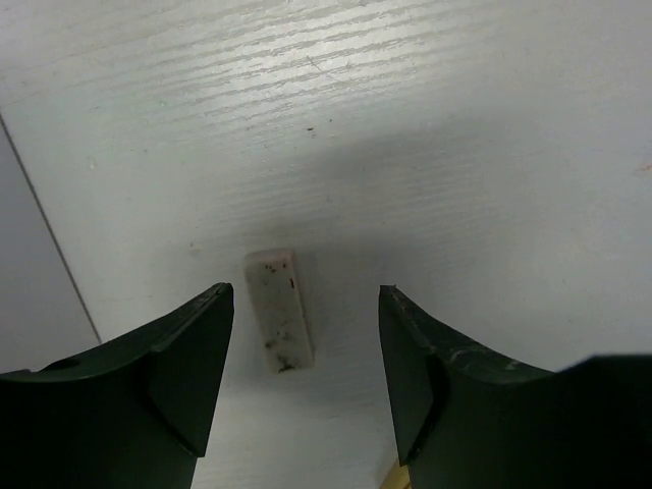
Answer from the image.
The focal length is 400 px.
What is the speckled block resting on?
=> A white wood-grain surface
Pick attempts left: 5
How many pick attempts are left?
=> There are 5 pick attempts left.
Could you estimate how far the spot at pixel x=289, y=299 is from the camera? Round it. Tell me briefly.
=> About 17 centimetres.
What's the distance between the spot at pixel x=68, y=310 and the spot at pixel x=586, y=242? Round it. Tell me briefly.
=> Looks like 22 centimetres.
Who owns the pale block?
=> Can't tell from the photo
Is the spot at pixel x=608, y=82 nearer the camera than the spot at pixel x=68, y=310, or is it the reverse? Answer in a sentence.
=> The spot at pixel x=608, y=82 is closer.
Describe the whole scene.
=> A pale, dark-specked rectangular block lies on a white surface with a faint wood grain. Two black gripper fingers reach in from the bottom corners, and part of a yellowish object shows beside the right one. A grey area lies beyond a dark line on the left.
